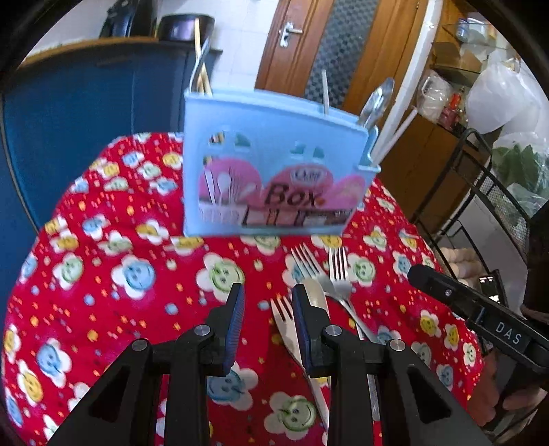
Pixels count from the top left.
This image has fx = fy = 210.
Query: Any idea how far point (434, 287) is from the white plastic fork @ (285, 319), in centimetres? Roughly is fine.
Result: ~12 cm
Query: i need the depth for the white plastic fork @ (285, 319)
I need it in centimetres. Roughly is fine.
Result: ~16 cm
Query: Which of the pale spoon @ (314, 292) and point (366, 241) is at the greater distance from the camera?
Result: point (366, 241)
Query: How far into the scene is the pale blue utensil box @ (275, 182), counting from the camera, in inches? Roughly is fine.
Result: ~6 in
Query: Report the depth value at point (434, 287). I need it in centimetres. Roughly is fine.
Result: ~12 cm
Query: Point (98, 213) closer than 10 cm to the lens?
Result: no
